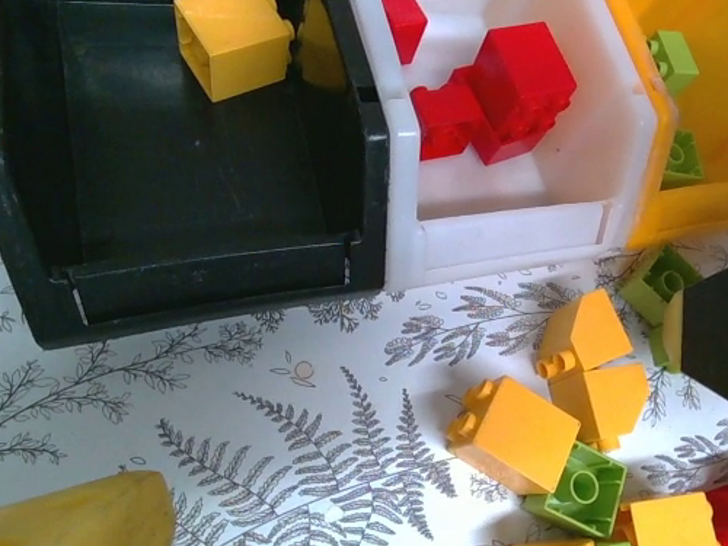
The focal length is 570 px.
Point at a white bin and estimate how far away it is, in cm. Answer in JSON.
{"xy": [568, 176], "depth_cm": 28.6}
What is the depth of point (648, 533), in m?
0.225
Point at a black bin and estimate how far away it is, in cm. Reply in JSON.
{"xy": [150, 206], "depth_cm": 23.6}
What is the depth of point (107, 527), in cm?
7.8
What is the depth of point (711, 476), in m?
0.279
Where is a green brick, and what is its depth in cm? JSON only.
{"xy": [584, 503], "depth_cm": 23.0}
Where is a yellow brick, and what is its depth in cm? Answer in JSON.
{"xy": [510, 434], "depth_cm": 22.1}
